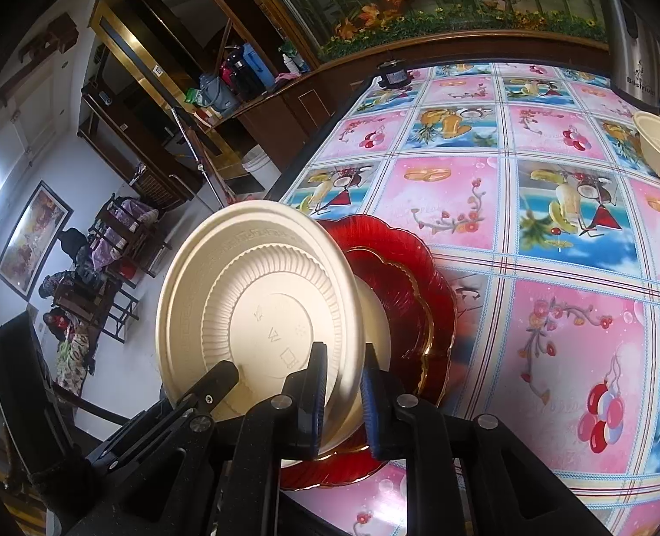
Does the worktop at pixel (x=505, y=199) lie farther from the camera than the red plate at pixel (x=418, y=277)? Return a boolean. true
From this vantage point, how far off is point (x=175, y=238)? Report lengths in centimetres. Estimated at 278.7 cm.
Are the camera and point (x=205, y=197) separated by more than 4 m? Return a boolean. false
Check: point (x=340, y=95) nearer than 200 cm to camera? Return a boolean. true
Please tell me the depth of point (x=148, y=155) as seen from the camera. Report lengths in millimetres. The camera is 2754 mm from point (x=148, y=155).
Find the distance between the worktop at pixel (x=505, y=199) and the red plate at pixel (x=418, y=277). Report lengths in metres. Close to 0.130 m.
